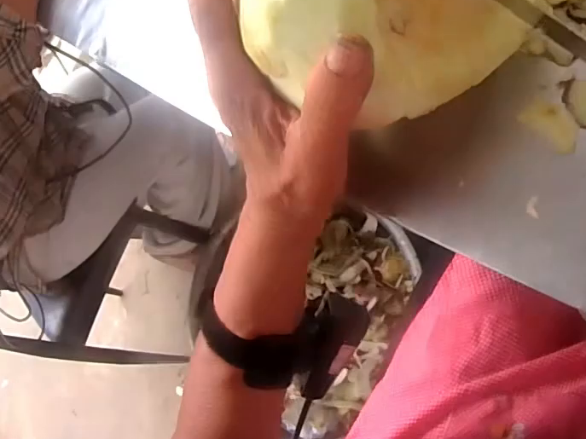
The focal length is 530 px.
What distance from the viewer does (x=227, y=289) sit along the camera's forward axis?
0.287 m

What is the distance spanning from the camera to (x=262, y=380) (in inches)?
12.01

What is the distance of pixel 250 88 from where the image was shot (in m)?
0.218

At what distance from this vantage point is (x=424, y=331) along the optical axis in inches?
17.03

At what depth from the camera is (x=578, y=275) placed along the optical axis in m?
0.208

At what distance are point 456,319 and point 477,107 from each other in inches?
8.63

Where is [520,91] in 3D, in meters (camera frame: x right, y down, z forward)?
(0.114, -0.066, 0.245)

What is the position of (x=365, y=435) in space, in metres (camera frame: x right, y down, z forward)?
(0.054, 0.192, 0.438)

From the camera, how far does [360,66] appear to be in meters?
0.177

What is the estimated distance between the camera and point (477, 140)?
0.830 ft

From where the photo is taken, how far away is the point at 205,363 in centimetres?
30.3

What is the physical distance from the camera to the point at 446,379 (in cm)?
40.9

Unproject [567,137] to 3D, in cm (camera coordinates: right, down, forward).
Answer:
(12.9, -3.9, 22.3)
